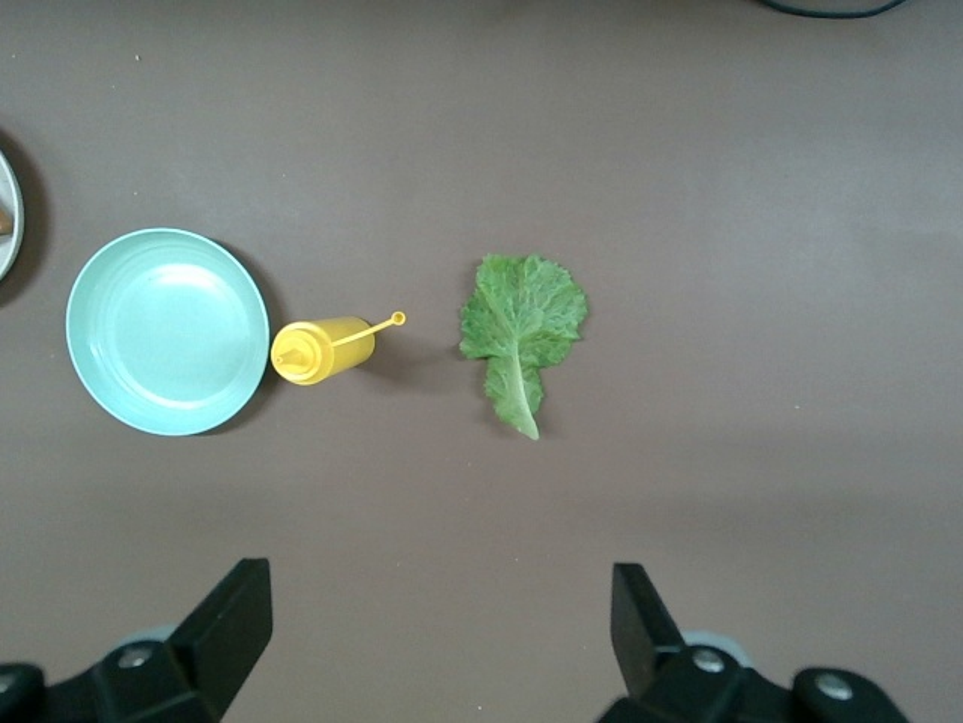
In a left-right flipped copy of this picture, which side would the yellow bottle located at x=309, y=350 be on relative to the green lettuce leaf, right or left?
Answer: right
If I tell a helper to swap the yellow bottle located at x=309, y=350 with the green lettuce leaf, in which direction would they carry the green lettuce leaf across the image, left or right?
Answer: left
